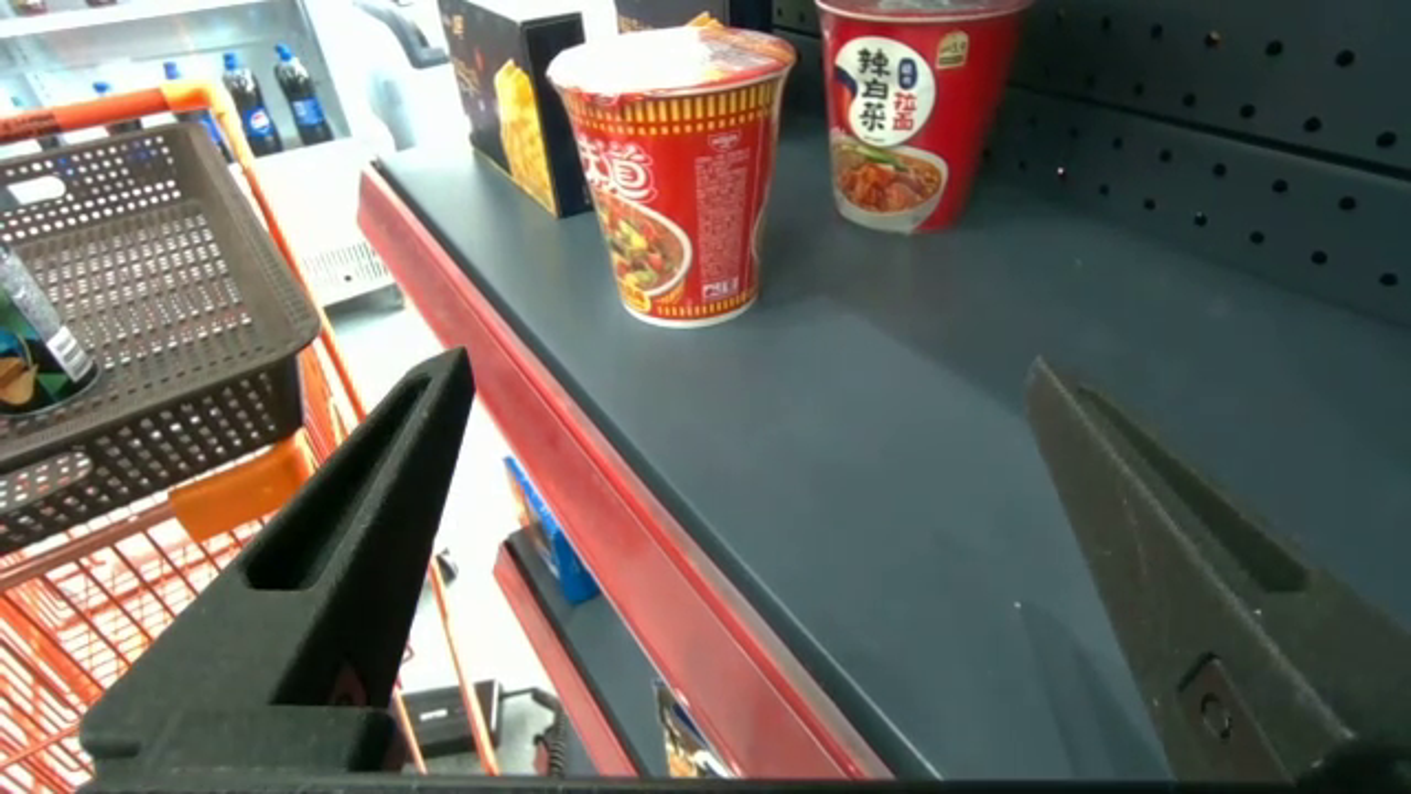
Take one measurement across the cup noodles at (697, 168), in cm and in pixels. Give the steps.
Real size: about 7.0 cm
Edges: (594, 202), (776, 143)
Size in the image = sqrt((776 - 594)^2 + (202 - 143)^2) = 191 px
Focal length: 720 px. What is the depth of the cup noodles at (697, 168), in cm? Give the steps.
Depth = focal length * real size / size in the image = 720 * 7.0 / 191 = 26.4 cm
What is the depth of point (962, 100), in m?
0.307
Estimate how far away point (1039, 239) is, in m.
0.343
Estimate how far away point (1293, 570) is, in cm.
7.7
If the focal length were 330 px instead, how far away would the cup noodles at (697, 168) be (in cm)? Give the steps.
Depth = focal length * real size / size in the image = 330 * 7.0 / 191 = 12.1 cm
